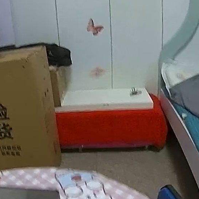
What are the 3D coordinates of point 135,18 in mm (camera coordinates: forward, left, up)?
(1588, -279, 603)

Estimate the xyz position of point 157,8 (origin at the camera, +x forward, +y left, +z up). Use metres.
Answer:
(1.550, -0.448, 0.683)

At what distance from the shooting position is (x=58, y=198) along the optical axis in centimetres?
28.5

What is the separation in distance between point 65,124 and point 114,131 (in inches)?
13.35

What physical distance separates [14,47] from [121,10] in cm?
84.8

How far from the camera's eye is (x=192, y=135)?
1076mm

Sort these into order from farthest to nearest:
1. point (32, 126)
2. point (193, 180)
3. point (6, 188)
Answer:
point (193, 180), point (32, 126), point (6, 188)

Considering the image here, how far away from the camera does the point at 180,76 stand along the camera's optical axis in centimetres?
156.4

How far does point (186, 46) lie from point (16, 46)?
4.386 feet

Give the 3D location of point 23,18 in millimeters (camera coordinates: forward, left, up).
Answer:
(1576, 561, 638)

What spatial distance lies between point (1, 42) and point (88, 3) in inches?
28.11

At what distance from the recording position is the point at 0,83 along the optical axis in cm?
102.5

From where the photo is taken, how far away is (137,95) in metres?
1.62

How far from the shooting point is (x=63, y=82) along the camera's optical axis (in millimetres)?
1662

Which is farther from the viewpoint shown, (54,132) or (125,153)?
(125,153)

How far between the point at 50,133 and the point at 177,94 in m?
0.83

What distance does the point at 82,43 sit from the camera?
1665 millimetres

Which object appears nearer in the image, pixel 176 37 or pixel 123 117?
pixel 123 117

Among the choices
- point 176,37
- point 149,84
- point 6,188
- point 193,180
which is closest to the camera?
point 6,188

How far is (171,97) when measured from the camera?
1458 millimetres

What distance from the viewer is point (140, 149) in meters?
1.66

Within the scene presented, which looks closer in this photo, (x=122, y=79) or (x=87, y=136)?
(x=87, y=136)

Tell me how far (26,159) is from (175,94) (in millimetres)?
1020
